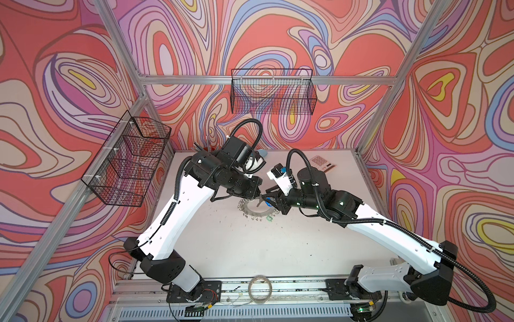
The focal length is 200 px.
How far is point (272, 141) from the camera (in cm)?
124.0
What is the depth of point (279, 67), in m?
0.915
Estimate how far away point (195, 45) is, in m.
0.838
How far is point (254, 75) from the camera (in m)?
0.940
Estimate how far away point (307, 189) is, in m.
0.519
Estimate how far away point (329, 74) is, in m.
0.944
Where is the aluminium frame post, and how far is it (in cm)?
(157, 117), 105.8 cm
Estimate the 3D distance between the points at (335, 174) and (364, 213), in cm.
66.5
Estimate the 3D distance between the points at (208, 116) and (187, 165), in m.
0.740
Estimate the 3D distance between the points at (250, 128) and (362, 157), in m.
0.750
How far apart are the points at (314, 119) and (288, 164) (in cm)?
70.3
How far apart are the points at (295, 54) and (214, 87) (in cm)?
41.3
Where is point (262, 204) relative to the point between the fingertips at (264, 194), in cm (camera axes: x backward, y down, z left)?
-0.4, 3.6, 0.7
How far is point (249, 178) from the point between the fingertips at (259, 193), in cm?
10.2
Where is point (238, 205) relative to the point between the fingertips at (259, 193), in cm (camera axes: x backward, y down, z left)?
-5.4, 5.0, 7.3
